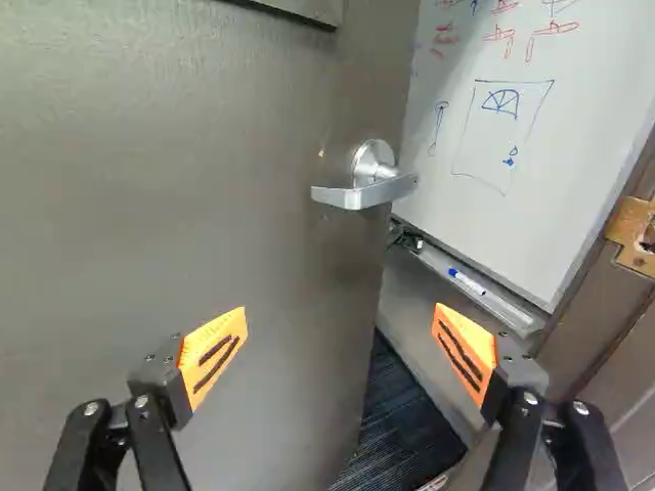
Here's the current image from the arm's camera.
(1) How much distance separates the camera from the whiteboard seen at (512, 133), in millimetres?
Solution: It's about 533mm away.
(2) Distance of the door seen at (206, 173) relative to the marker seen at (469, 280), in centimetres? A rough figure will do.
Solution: Approximately 69cm.
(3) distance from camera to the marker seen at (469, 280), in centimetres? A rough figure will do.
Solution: 68cm from the camera.
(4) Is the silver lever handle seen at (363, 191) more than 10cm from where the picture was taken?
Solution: yes
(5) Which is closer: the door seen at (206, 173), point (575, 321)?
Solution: The nearer one is the door seen at (206, 173).
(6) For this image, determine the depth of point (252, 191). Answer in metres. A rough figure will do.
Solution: Roughly 0.24m.
